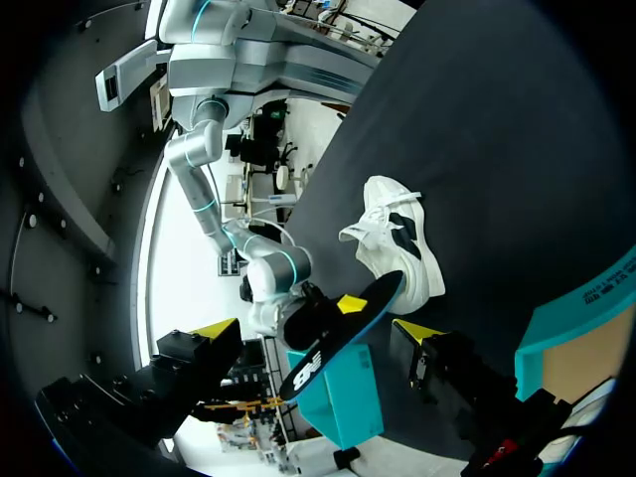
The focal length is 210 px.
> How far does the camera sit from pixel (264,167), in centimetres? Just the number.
406.4
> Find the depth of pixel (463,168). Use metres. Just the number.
0.270
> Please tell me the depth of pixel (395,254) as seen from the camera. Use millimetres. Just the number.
321
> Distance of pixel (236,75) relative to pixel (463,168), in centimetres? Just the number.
68.0
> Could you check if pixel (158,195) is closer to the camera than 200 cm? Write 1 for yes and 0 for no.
0
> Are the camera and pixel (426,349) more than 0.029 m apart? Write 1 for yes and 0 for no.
1
